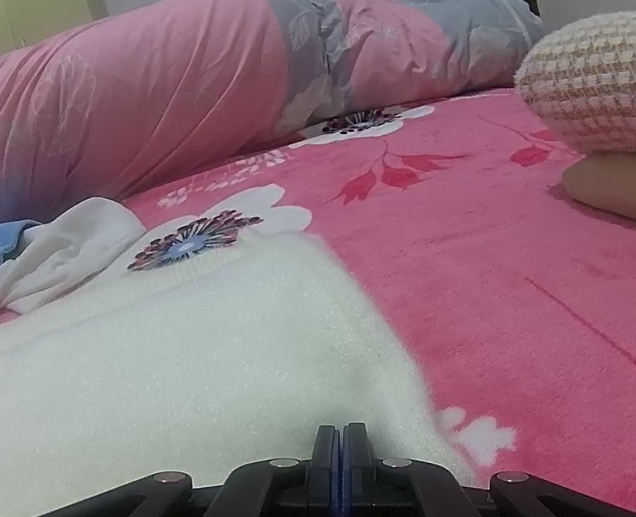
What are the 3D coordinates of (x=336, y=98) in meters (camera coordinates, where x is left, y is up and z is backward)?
(-0.027, 0.254, -0.814)

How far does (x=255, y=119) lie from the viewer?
2.462 feet

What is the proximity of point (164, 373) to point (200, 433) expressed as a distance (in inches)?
1.30

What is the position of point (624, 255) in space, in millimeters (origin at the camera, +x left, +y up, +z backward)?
(-161, 5, -246)

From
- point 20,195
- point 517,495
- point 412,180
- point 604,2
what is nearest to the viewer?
point 517,495

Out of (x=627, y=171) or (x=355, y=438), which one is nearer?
(x=355, y=438)

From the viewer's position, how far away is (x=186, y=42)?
2.195ft

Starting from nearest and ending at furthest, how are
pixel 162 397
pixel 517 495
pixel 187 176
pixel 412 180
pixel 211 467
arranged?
pixel 517 495
pixel 211 467
pixel 162 397
pixel 412 180
pixel 187 176

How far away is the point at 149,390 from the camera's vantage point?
16.1 centimetres

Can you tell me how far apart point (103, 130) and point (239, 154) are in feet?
0.690

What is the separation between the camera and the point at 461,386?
18.8 cm

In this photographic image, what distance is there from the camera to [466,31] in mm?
831

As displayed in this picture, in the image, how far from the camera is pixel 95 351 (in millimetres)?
183

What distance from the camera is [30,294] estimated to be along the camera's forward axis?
0.479 m

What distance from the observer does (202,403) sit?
152mm

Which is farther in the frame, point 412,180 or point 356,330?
point 412,180

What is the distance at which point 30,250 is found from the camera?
0.510 m

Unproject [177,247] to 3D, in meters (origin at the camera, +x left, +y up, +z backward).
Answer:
(0.131, 0.011, -0.485)

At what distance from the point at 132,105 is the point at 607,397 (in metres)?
0.659

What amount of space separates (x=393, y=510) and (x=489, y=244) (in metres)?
0.248

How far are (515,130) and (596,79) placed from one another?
0.312m
